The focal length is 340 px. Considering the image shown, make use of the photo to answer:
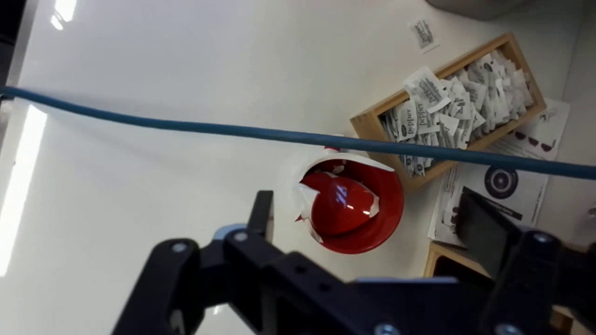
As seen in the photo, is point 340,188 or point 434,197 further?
point 434,197

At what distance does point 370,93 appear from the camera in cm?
39.5

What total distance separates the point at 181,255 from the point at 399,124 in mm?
290

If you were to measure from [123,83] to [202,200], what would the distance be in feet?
0.474

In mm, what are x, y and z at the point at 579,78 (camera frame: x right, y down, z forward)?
(349, -113, 429)

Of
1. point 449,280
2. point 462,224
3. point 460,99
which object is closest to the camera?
point 449,280

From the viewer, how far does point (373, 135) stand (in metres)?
0.351

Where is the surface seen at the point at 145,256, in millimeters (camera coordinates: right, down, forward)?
(-164, 92, 360)

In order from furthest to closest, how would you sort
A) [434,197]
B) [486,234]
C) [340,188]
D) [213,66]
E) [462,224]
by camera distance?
[434,197], [213,66], [340,188], [462,224], [486,234]

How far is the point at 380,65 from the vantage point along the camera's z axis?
0.395 meters

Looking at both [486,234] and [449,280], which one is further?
[486,234]

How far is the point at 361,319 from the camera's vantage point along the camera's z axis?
0.235ft

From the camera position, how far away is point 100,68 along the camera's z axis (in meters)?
0.345

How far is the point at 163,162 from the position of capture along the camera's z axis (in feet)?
1.177

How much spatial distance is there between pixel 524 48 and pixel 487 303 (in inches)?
18.35

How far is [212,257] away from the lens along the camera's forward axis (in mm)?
112

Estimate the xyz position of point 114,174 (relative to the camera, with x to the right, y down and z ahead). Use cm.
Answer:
(-19.1, 0.5, 35.2)

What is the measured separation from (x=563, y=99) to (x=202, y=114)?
45.2cm

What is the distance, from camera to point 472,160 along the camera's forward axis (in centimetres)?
22.8

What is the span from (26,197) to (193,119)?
180 millimetres

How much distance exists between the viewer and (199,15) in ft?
1.174

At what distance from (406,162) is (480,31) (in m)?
0.210

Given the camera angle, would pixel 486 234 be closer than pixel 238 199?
Yes
